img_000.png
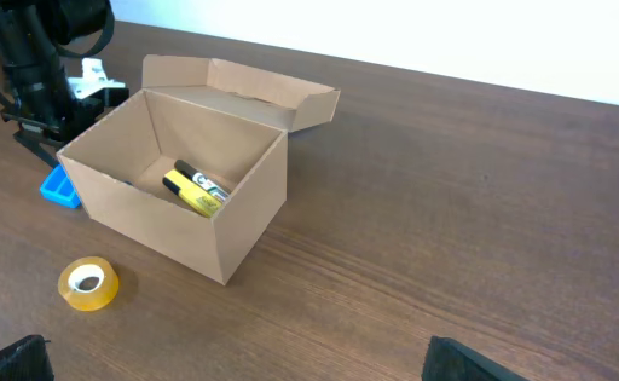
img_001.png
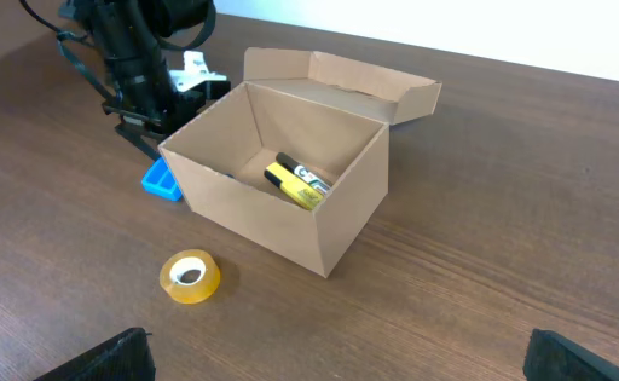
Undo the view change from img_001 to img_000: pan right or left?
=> left
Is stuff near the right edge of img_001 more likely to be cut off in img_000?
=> no
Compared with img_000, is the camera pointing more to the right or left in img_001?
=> left
